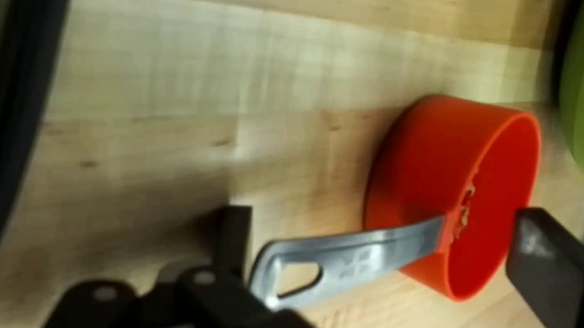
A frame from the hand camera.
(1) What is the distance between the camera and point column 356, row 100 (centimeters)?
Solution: 18.7 cm or so.
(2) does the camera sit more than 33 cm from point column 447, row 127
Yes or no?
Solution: no
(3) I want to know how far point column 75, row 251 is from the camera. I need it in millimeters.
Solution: It's roughly 123 mm from the lens.
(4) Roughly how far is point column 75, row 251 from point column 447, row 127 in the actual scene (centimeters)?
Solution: I get 12.6 cm.
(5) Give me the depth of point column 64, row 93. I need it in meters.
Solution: About 0.112 m.
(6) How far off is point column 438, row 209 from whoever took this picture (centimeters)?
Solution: Around 18.6 cm.
